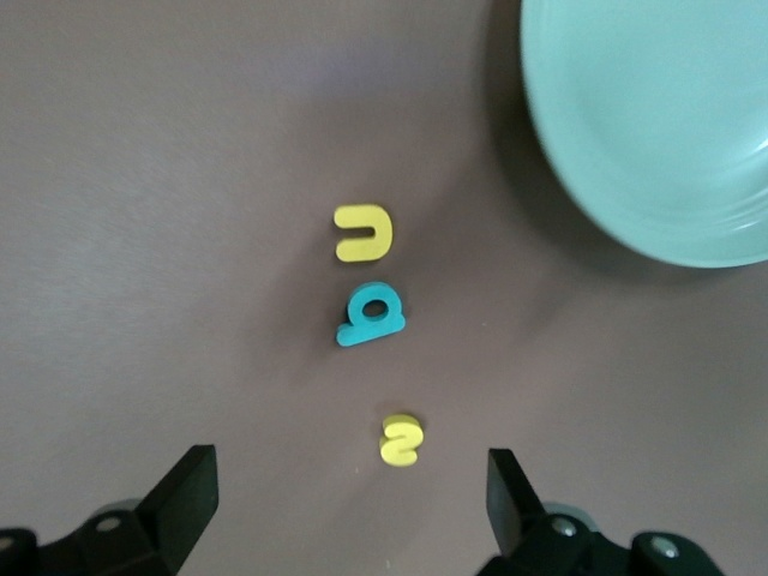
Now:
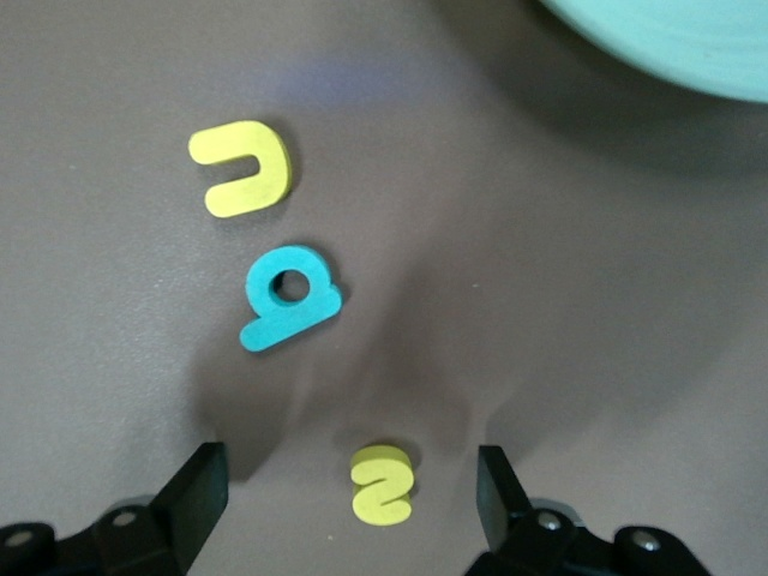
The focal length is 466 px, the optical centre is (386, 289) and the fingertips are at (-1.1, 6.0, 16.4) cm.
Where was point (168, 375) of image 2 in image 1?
[282, 348]
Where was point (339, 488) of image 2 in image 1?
[371, 437]
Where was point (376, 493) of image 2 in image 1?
[397, 445]
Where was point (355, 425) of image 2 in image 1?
[392, 399]
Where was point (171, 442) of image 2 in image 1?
[270, 391]
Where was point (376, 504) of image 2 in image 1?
[395, 451]
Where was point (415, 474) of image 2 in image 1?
[425, 436]
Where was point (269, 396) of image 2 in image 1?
[342, 373]
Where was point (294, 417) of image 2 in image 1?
[353, 388]
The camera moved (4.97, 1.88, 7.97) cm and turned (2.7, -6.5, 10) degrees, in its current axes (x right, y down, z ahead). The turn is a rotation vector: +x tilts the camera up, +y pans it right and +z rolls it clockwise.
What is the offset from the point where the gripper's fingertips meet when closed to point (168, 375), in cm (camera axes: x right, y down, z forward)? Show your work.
Same point in image 1: (282, 348)
Lens distortion: small
With the camera's turn undone = (282, 348) rotated by (-2.7, 6.5, -10) degrees = (349, 382)
Parallax in x = 349 - 168 = 181 px
Pixels from centre = 349 - 386 = -37 px
Depth = (focal length * move right - pixels from centre * move ahead) / parallax = (466 * 4.97 - (-37) * 7.97) / 181 = (2316.02 - (-294.89)) / 181 = 2610.91 / 181 = 14.4 cm
Right of the camera = (x - centre x) * depth / focal length = (168 - 386) * 14.4 / 466 = -6.7 cm
Down from the camera = (y - centre y) * depth / focal length = (375 - 289) * 14.4 / 466 = 2.7 cm
From the fingertips = (right, down, depth) - fingertips = (-6.7, 2.7, 14.4) - (-1.1, 6.0, 16.4) = (-5.6, -3.3, -2.0) cm
Between the fingers? no
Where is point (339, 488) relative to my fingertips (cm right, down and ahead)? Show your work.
Same point in image 1: (371, 437)
Lens distortion: small
With the camera's turn undone = (371, 437) rotated by (-2.7, 6.5, -10) degrees = (452, 458)
Parallax in x = 452 - 339 = 113 px
Pixels from centre = 452 - 386 = 66 px
Depth = (focal length * move right - pixels from centre * move ahead) / parallax = (466 * 4.97 - 66 * 7.97) / 113 = (2316.02 - 526.02) / 113 = 1790 / 113 = 15.8 cm
Right of the camera = (x - centre x) * depth / focal length = (339 - 386) * 15.8 / 466 = -1.6 cm
Down from the camera = (y - centre y) * depth / focal length = (488 - 289) * 15.8 / 466 = 6.7 cm
From the fingertips = (right, down, depth) - fingertips = (-1.6, 6.7, 15.8) - (-1.1, 6.0, 16.4) = (-0.5, 0.7, -0.6) cm
Between the fingers? yes
